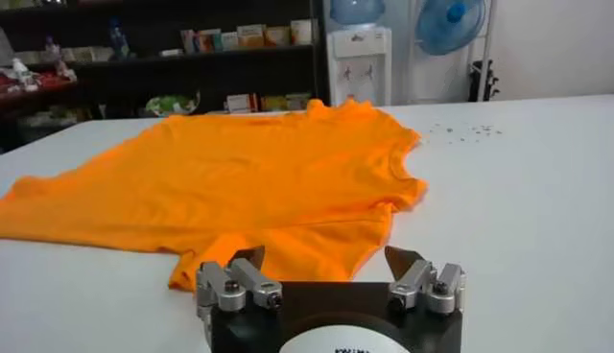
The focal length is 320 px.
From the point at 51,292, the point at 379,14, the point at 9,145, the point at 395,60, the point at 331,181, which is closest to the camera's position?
the point at 51,292

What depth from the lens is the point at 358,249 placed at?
0.922 ft

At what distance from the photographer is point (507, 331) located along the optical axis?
0.675 ft

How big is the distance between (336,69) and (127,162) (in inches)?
46.02

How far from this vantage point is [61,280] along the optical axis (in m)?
0.29

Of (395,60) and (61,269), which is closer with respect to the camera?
(61,269)

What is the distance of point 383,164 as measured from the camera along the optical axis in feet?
1.39

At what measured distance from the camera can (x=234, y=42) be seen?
1.77m

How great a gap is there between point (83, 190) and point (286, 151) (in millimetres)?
299

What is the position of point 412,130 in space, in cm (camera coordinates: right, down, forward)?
(16.4, -7.9, 51.2)

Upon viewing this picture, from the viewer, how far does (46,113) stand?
7.584 feet

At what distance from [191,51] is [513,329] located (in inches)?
81.02

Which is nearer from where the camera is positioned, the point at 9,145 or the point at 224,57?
the point at 224,57

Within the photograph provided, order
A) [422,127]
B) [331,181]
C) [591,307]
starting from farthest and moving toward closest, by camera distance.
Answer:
[422,127] → [331,181] → [591,307]

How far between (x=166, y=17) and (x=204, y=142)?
168.9 cm

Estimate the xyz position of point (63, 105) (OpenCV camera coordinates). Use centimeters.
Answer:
(-177.0, -53.0, 225.9)

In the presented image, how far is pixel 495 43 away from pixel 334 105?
0.92 m

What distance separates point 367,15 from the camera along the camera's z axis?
1453mm

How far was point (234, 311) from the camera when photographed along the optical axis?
148mm

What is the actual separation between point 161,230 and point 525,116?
58.2cm

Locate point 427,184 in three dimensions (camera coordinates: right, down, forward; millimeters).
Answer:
(138, 6, 375)

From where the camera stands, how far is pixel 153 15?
186.4cm

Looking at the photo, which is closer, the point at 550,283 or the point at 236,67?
the point at 550,283
